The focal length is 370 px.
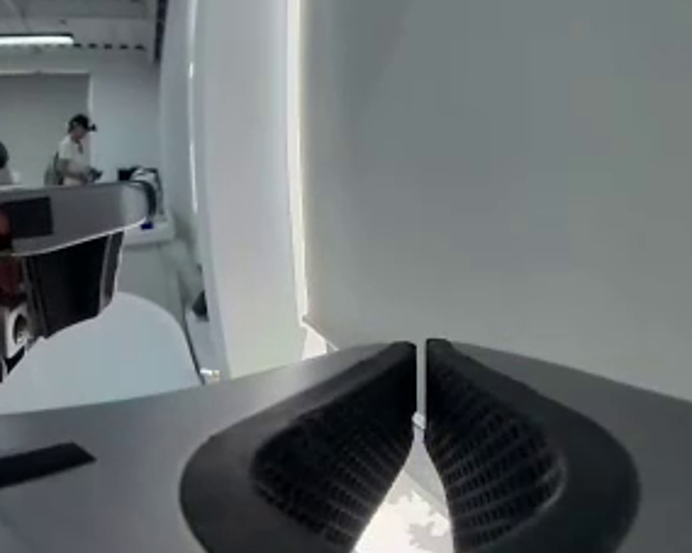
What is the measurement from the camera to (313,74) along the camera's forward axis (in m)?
0.58

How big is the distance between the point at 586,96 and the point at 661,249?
0.411 ft

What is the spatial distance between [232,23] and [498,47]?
54.3 cm

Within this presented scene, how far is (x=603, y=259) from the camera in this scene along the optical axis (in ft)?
0.79

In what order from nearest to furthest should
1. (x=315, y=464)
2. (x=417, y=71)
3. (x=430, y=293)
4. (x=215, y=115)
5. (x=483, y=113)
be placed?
(x=315, y=464), (x=483, y=113), (x=417, y=71), (x=430, y=293), (x=215, y=115)

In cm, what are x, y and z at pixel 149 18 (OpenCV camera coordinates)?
(-198.2, -224.6, 279.2)

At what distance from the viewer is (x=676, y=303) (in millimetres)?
200

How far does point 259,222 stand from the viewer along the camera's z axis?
72.8 cm

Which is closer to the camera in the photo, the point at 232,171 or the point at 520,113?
the point at 520,113

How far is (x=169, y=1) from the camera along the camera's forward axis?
228.0 cm

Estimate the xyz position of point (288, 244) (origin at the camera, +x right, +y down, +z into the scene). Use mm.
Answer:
(-117, -62, 767)

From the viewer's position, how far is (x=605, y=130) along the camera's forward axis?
0.21m

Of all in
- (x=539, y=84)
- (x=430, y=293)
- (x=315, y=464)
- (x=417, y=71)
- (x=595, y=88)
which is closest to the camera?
(x=315, y=464)

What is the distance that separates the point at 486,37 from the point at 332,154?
34.3 centimetres

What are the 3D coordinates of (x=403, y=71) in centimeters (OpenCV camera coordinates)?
(6.3, -23.7, 38.2)

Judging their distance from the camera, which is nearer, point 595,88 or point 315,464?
point 315,464

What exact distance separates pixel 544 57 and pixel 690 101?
0.12m

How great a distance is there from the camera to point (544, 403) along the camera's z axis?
7.6cm

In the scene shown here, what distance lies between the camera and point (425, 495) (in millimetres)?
726

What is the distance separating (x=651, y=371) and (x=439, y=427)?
0.23 m

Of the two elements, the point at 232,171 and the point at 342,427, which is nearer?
the point at 342,427

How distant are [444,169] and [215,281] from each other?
0.53m

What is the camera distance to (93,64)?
337.9 centimetres
